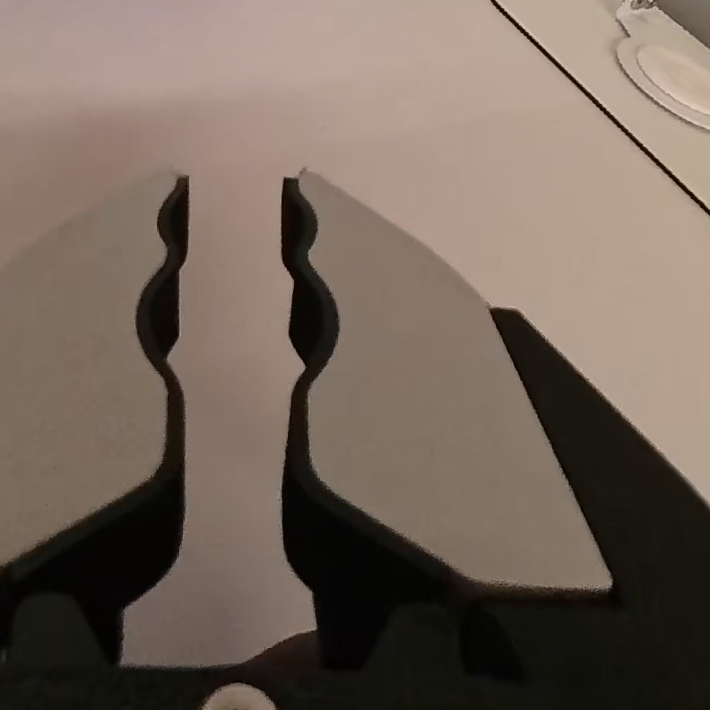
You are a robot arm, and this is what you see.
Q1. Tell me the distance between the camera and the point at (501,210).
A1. Roughly 31 centimeters.

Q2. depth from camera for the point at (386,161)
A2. Roughly 29 centimeters.

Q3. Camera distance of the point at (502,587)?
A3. Close to 7 centimeters.

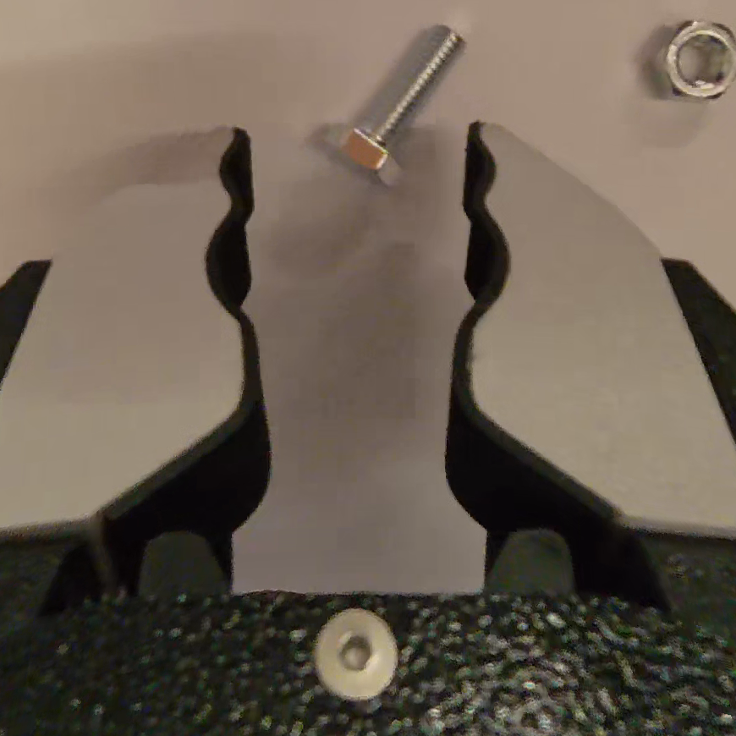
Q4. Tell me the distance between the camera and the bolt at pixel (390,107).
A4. Roughly 14 centimeters.

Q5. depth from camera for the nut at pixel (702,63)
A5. Roughly 14 centimeters.

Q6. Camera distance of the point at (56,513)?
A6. Close to 7 centimeters.

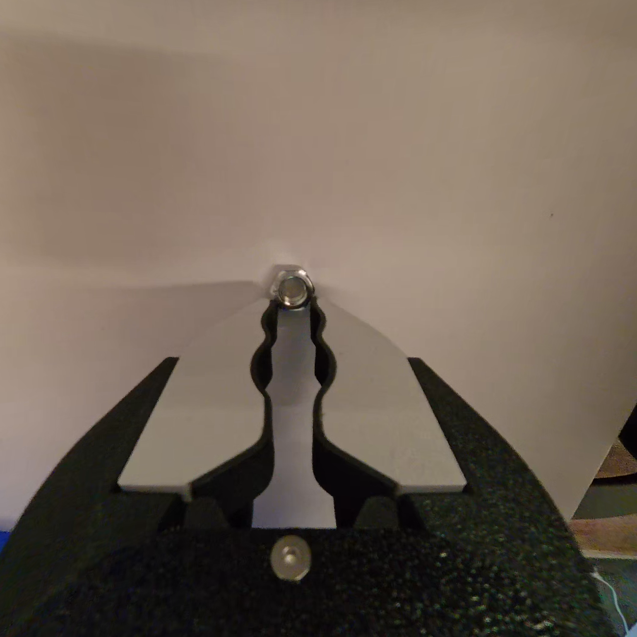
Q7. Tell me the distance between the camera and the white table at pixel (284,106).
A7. Roughly 12 centimeters.

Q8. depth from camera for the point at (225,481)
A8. Roughly 6 centimeters.

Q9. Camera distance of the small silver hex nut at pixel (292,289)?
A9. Close to 14 centimeters.

